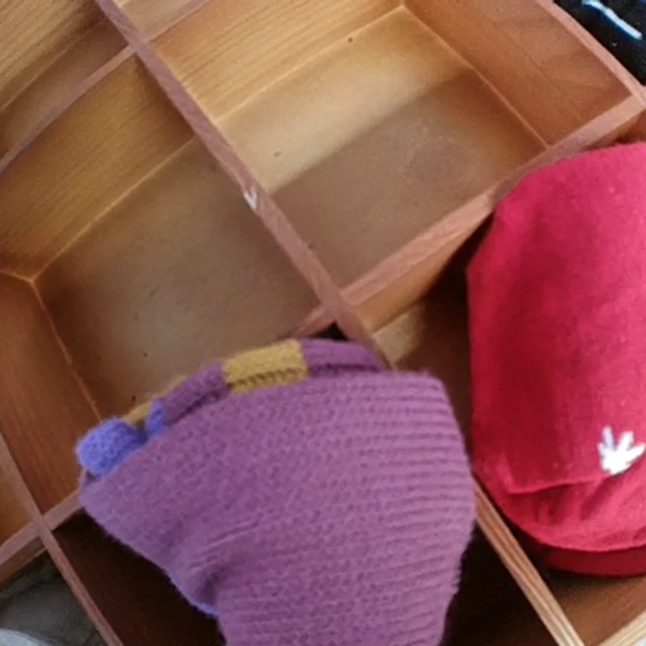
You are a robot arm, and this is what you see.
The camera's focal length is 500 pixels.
If a tool sits on the left side of the rolled red sock at (590, 400) in the camera's view and pushes it sideways, will the rolled red sock at (590, 400) move away from the gripper?
a) yes b) no
-> a) yes
If a perception system reported the rolled red sock at (590, 400)'s side relative to the gripper in the camera view with left and right swapped by a bug, which side would it report, right or left?
a) left b) right
-> a) left
Sweeping upward from the bottom border of the picture, would the rolled red sock at (590, 400) be reached after the rolled purple sock at (301, 519)?
a) yes b) no
-> a) yes
